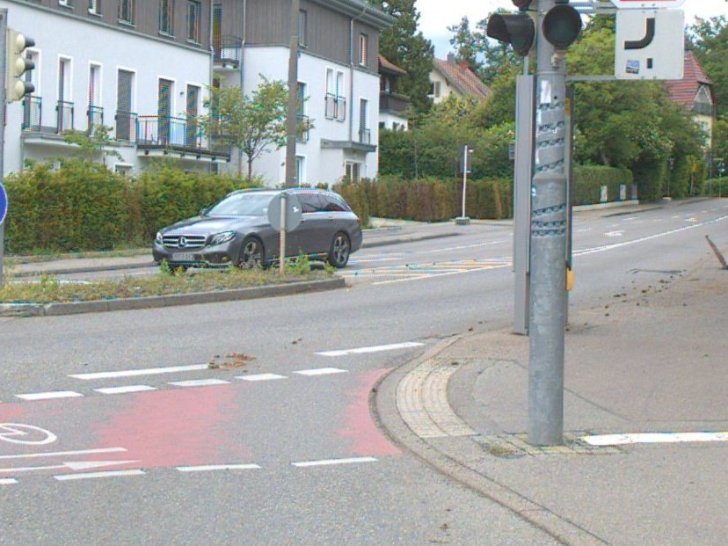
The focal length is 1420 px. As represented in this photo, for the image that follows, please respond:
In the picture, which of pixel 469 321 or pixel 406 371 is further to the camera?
pixel 469 321

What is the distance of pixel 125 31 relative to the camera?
47.2m

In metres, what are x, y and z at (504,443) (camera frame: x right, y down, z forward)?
(0.88, 1.02, 9.04)

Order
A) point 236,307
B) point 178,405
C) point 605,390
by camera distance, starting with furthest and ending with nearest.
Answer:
1. point 236,307
2. point 605,390
3. point 178,405

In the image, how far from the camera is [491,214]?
63521 mm

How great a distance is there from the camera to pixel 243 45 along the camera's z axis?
59086 mm

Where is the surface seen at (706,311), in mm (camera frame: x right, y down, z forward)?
(4175, 440, 17559)

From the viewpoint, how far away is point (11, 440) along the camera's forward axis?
8730 mm

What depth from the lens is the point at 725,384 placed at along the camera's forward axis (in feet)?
38.1

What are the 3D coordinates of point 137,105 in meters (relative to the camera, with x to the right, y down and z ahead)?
(-7.77, -5.50, 48.27)

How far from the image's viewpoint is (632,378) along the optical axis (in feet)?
39.0

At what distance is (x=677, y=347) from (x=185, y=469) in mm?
7060

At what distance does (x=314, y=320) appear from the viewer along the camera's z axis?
16.8 metres

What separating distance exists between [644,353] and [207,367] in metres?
4.10

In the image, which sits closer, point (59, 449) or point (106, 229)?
point (59, 449)

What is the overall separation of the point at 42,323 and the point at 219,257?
594cm

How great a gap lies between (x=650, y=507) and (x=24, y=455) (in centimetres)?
357

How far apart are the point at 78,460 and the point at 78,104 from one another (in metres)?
37.8

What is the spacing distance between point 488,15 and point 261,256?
16.0 meters

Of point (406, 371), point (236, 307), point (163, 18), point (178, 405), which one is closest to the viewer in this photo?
point (178, 405)

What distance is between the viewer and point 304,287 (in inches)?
834

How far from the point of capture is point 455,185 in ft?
211

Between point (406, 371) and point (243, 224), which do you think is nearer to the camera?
point (406, 371)
